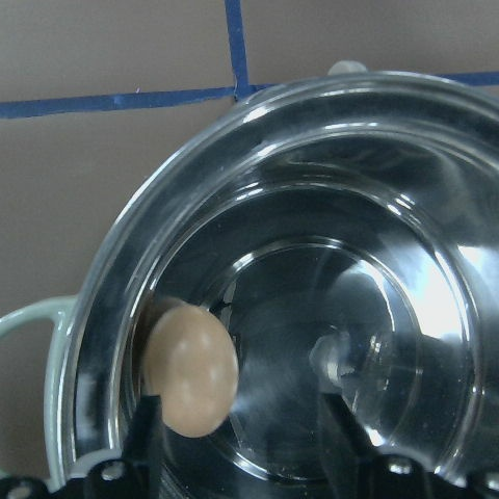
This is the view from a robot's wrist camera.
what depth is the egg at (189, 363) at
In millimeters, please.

212 millimeters

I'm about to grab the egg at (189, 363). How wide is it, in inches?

1.8 inches

